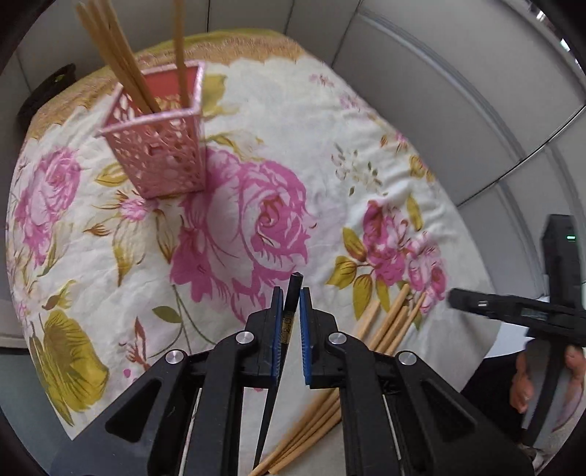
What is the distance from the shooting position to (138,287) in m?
0.158

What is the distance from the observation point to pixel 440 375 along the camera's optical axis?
7.27 inches

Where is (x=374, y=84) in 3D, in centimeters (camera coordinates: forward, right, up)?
(63.3, 29.1, 55.6)

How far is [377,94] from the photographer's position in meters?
0.650

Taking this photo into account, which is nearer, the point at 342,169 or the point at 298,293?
the point at 298,293

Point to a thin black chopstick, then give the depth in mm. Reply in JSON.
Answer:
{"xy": [294, 289], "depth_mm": 119}

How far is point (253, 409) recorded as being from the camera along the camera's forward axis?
14.5cm

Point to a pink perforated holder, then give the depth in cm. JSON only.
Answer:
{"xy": [161, 150], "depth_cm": 13.5}

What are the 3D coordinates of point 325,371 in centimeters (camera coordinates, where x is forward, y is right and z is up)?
(6.3, 1.0, -4.2)

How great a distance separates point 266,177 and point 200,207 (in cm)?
7.3

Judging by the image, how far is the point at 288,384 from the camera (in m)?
0.160

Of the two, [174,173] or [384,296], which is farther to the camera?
[384,296]

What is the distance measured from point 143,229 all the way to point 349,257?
0.197 meters

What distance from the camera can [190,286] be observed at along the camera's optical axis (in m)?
0.171

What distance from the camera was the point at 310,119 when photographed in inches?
10.53

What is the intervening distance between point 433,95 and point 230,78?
0.589 m

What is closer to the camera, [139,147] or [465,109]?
[139,147]

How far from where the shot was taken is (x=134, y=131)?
107 mm

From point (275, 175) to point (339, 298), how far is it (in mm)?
136
